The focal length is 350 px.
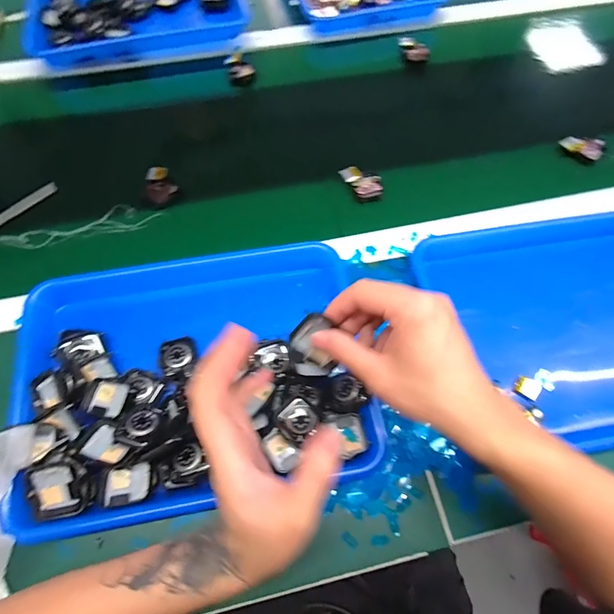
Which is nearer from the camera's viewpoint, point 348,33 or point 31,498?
point 31,498

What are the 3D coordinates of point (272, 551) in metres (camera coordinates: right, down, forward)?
(-0.020, 0.146, 0.194)

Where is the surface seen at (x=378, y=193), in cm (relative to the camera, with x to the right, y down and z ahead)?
(9.2, -13.8, 46.8)

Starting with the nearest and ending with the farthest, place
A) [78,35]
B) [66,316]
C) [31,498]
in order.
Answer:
[31,498], [66,316], [78,35]

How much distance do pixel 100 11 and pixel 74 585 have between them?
74.9 centimetres

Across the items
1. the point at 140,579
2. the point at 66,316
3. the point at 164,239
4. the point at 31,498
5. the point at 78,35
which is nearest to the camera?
the point at 140,579

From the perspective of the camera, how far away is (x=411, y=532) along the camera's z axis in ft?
0.970

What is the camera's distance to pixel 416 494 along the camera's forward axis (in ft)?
1.015

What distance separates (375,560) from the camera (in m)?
0.286

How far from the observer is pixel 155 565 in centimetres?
21.9

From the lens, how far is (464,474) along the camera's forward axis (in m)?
0.311

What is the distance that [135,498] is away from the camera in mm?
290

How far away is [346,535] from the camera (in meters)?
0.294

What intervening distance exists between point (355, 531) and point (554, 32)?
3.006ft

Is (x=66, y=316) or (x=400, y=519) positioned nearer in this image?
(x=400, y=519)

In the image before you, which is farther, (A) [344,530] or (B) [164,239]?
(B) [164,239]

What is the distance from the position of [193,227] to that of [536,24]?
742mm

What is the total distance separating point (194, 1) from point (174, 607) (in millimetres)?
816

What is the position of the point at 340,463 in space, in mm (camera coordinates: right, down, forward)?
(31, 142, 302)

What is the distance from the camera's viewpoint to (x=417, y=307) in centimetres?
21.5

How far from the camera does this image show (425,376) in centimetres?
21.1

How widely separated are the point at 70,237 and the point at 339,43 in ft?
1.704

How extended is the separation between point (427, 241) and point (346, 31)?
0.442 m
